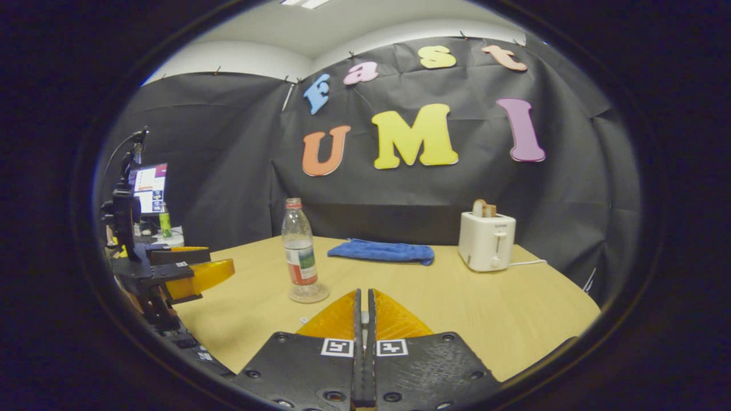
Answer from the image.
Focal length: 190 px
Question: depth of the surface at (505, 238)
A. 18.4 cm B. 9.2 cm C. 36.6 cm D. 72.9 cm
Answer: C. 36.6 cm

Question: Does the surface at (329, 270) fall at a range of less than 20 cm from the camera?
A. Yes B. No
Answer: B. No

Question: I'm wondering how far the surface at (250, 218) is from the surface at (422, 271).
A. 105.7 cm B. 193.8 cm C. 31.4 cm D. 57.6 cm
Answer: A. 105.7 cm

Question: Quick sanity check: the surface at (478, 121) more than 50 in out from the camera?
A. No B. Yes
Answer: A. No

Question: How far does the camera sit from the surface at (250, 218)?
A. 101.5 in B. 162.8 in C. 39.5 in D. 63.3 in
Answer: C. 39.5 in

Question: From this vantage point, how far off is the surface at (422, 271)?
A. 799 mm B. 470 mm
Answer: B. 470 mm

